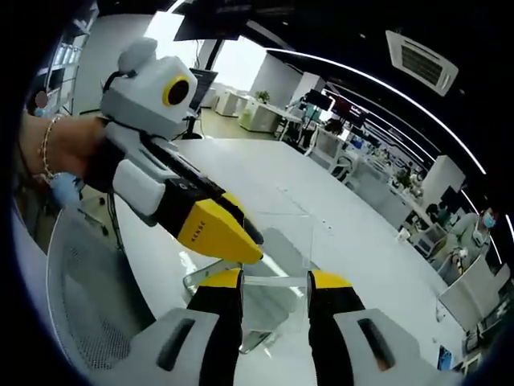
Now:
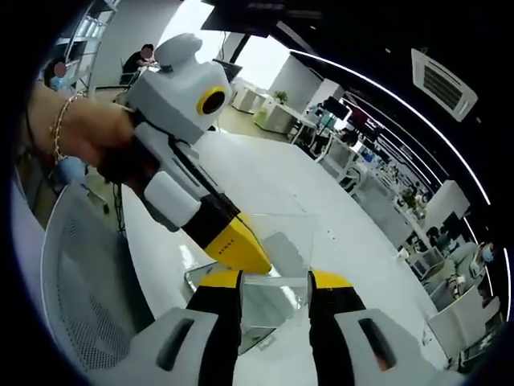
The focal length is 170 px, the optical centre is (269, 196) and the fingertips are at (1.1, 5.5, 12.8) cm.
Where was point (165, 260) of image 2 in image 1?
[162, 265]
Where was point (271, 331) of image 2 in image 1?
[274, 327]
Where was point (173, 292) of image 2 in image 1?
[175, 297]
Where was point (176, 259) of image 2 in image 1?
[174, 265]
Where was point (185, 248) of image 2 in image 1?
[184, 254]
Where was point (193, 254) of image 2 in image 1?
[192, 260]
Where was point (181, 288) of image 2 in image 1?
[183, 294]
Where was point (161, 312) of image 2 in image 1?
[161, 313]
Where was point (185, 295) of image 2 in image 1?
[186, 299]
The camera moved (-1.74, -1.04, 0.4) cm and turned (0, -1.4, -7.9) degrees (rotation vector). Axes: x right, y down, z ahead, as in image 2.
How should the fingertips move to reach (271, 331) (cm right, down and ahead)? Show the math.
In image 1: (274, 327)
Lens distortion: too large to triangulate
Depth by eye ≈ 22.3 cm
Right of the camera ≈ 0.2 cm
Down from the camera ≈ 23.4 cm
Offset = (right, down, depth) - fingertips = (0.2, 23.4, 22.3) - (1.1, 5.5, 12.8) = (-0.9, 17.9, 9.5) cm
If I closed now, would that point be between the fingertips? no
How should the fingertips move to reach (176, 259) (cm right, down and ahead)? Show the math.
In image 1: (174, 265)
Lens distortion: too large to triangulate
Depth by eye ≈ 28.1 cm
Right of the camera ≈ -18.5 cm
Down from the camera ≈ 12.5 cm
Offset = (right, down, depth) - fingertips = (-18.5, 12.5, 28.1) - (1.1, 5.5, 12.8) = (-19.6, 7.0, 15.3) cm
If I closed now, would that point be between the fingertips? no
